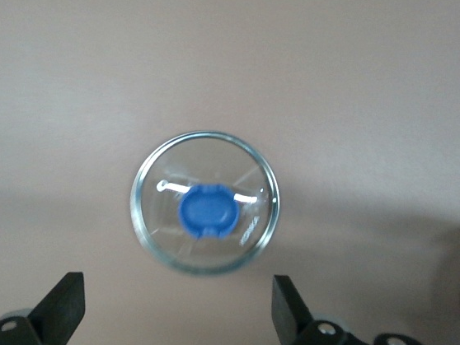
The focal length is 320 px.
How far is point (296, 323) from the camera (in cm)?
11.5
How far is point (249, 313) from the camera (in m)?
0.387
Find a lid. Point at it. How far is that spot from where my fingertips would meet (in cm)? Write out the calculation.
Where the fingertips would meet: at (178, 293), depth ≈ 16.4 cm
Lid: at (204, 198), depth ≈ 33.0 cm
Forward = object depth − fingertip depth = 33.0 − 16.4 = 16.6 cm
Right of the fingertips ≈ 1.7 cm
Down from the fingertips ≈ -3.6 cm
Distance = √(forward² + right² + down²) = √(16.6² + 1.7² + (-3.6)²) = 17.1 cm
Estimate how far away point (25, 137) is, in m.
0.371
